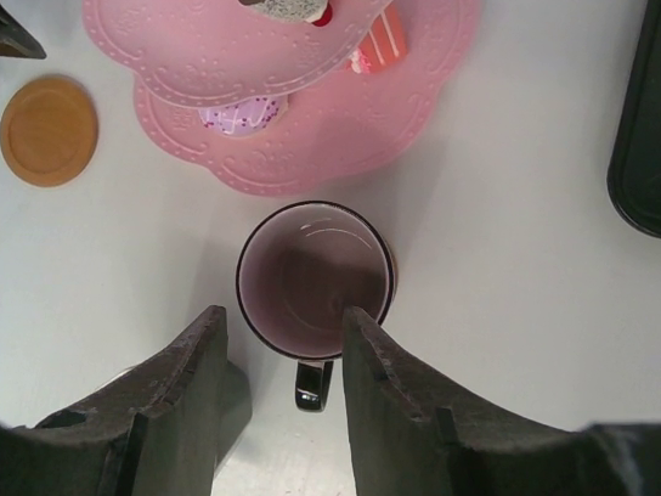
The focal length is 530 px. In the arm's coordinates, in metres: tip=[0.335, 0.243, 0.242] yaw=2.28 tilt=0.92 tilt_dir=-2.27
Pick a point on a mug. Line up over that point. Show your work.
Mug: pixel (315, 277)
Going straight down, the gripper lands at: (355, 283)
Offset right in the picture ≈ -0.029 m
Offset up in the picture ≈ 0.003 m
Picture right, in the arm's axes = (cos(yaw), sin(yaw)) = (cos(2.28), sin(2.28)) = (-0.651, 0.759)
Picture up, in the arm's axes = (-sin(yaw), cos(yaw)) = (-0.759, -0.651)
Move = offset right × picture right + offset up × picture up = -0.029 × (-0.651, 0.759) + 0.003 × (-0.759, -0.651) = (0.017, -0.024) m
Target = tip + move = (0.335, 0.243) + (0.017, -0.024) = (0.352, 0.219) m
Distance to move = √(0.017² + (-0.024)²) = 0.029 m
Lined up to begin with (within 0.02 m)? 0.029 ≥ 0.02, so no
